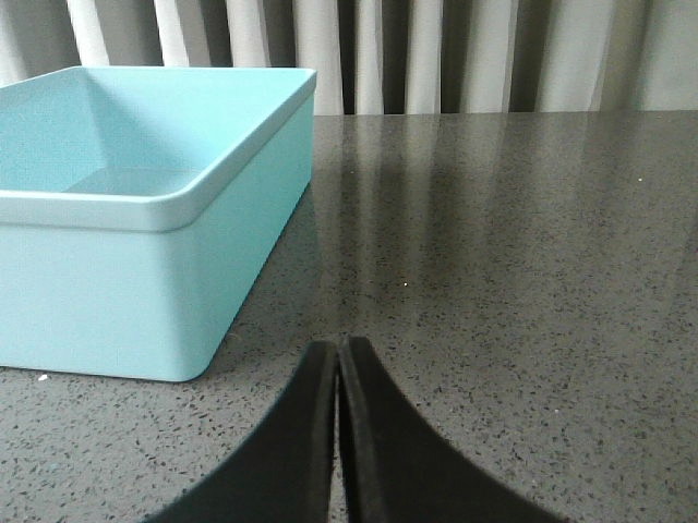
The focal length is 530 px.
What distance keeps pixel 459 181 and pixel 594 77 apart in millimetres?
342

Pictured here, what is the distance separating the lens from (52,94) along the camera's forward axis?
0.492 meters

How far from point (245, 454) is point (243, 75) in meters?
0.469

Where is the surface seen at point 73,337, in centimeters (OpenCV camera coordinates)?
(-13.1, 4.7, 25.5)

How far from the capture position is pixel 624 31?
2.275 ft

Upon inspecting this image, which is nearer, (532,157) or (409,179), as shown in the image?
(409,179)

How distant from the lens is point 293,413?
82mm

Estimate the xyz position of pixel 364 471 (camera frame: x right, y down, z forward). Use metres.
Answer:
(0.002, 0.031, 0.070)

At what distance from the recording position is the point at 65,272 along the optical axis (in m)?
0.233

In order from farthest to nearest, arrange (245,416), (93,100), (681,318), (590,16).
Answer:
(590,16) → (93,100) → (681,318) → (245,416)

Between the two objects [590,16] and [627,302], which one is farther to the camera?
[590,16]

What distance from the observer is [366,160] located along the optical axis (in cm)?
57.9

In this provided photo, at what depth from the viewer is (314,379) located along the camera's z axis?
92mm

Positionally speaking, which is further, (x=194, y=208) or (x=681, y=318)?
(x=681, y=318)

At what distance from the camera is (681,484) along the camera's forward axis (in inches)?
8.39

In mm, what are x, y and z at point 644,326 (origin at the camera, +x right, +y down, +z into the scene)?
(165, 50, 302)

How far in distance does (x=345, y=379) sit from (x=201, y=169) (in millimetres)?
483

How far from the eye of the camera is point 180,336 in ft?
0.840

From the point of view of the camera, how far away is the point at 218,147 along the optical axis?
533 mm

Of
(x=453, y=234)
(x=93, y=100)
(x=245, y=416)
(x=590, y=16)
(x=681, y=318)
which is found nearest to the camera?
(x=245, y=416)

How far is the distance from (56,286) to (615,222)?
384mm

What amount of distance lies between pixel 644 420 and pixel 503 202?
251mm

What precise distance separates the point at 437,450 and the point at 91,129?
553 millimetres
